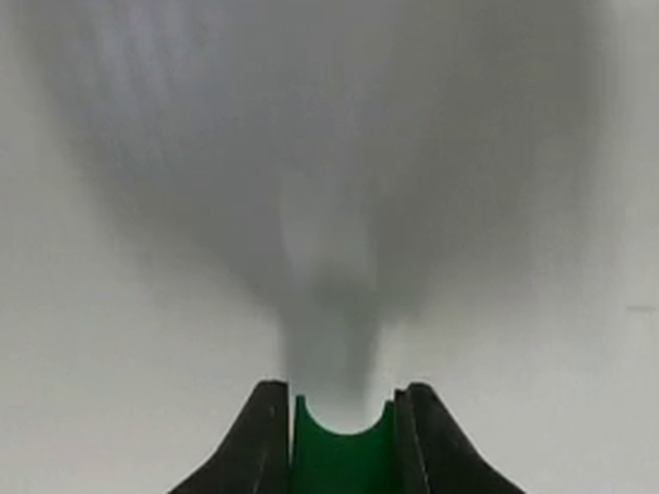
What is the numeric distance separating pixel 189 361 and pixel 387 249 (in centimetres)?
4.6

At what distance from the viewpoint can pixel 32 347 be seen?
0.563 feet

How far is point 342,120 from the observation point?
13.0 centimetres

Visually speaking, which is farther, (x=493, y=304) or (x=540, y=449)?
(x=540, y=449)

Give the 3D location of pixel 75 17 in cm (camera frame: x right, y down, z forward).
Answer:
(-3.3, -3.0, 12.4)

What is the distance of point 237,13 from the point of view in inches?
4.75

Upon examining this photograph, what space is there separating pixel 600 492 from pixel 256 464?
0.105m

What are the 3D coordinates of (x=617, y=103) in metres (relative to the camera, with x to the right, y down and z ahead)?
(0.038, -0.019, 0.124)

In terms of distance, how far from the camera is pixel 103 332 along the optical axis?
0.167 meters

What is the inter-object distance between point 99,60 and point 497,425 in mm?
97

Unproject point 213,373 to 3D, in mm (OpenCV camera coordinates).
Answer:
(-21, 23, 172)

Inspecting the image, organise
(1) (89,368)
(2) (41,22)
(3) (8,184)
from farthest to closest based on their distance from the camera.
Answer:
1. (1) (89,368)
2. (3) (8,184)
3. (2) (41,22)

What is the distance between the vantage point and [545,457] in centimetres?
18.0

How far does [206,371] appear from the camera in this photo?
0.171 metres

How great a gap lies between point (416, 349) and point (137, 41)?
0.231ft

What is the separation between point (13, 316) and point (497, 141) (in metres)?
0.091

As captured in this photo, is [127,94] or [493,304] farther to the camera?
[493,304]

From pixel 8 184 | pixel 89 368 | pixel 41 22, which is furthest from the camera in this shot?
pixel 89 368

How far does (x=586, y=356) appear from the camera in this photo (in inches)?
6.24

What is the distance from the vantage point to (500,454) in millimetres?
180

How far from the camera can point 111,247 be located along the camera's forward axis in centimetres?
15.2
